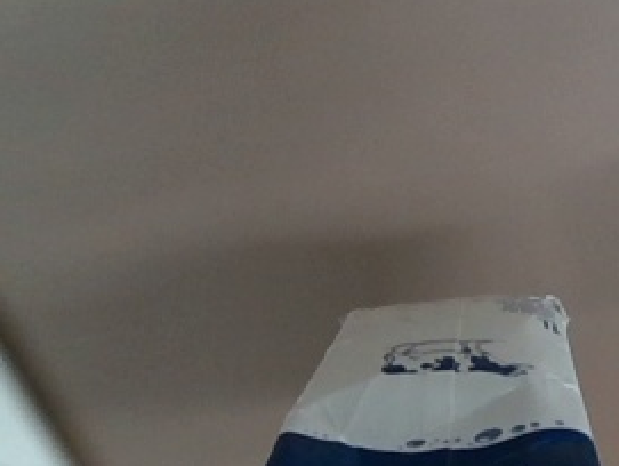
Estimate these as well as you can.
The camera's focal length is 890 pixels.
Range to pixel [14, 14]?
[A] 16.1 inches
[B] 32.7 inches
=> A
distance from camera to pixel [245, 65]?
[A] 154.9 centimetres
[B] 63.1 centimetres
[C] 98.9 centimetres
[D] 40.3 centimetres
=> D
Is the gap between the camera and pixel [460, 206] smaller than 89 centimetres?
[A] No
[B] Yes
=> B
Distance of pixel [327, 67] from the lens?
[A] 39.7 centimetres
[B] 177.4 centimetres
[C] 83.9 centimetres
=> A
